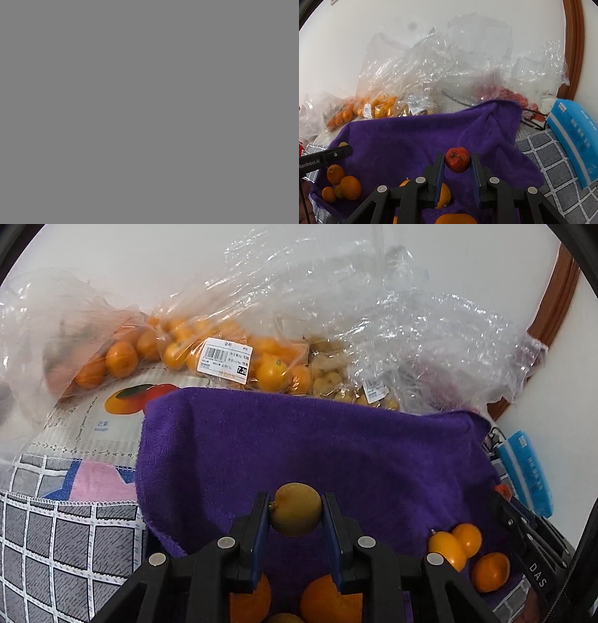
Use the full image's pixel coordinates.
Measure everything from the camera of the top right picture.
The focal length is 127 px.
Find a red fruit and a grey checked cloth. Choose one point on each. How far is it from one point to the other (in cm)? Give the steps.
Red fruit: at (457, 162), depth ~ 10.7 cm
Grey checked cloth: at (558, 169), depth ~ 13.5 cm
Difference across the image ~ 15.3 cm
Depth difference = 13.5 - 10.7 = 2.8 cm
Distance = sqrt(difference across the image**2 + depth difference**2) = sqrt(15.3**2 + 2.8**2) = 15.6 cm
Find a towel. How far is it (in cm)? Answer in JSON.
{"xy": [414, 140], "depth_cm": 21.6}
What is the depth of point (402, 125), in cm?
22.4
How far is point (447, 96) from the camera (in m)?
0.245
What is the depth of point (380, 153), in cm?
19.6
